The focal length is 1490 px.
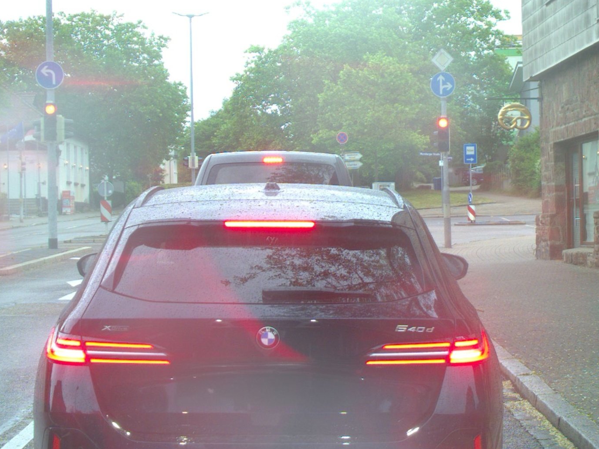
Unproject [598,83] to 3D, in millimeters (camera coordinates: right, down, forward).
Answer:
(4704, -2204, 23371)

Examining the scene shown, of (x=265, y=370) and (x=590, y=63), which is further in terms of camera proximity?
(x=590, y=63)

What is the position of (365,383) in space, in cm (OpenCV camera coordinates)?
(23, 56, 527)

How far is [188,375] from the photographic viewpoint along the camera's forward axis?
532 centimetres

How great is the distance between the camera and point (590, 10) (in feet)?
74.2

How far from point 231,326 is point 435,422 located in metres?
0.81

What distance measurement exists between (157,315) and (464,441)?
1.18 meters

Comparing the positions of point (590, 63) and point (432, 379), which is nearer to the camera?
point (432, 379)

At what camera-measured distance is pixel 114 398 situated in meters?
5.40

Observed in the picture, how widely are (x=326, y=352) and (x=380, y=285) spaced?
303 mm

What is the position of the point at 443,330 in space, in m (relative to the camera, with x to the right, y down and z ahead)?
(0.51, 0.38, 5.33)

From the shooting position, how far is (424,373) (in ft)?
17.6

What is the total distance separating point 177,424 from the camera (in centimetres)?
530

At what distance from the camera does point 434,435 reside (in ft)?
17.5

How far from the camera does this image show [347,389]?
5285mm

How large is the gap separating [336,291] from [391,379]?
37cm

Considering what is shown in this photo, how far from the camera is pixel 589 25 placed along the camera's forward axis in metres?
22.8

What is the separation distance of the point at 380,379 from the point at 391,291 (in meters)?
0.31

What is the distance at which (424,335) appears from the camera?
5.32 m

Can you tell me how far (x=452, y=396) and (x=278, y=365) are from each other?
0.63 metres
